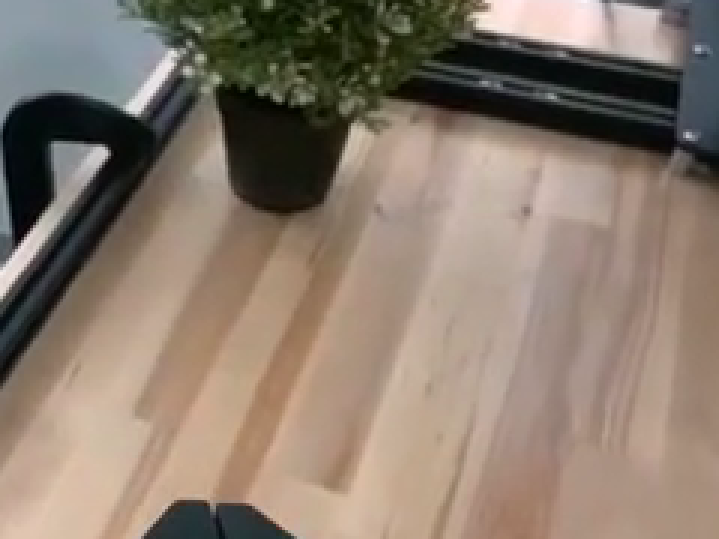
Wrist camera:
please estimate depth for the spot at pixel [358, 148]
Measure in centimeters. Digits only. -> 65.3
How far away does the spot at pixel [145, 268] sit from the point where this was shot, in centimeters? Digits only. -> 54.8
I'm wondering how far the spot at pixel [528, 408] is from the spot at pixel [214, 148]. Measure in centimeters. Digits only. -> 26.3
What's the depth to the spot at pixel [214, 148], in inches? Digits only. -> 25.1
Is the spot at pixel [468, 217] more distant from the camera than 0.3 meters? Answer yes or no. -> yes
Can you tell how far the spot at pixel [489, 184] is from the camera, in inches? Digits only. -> 25.2
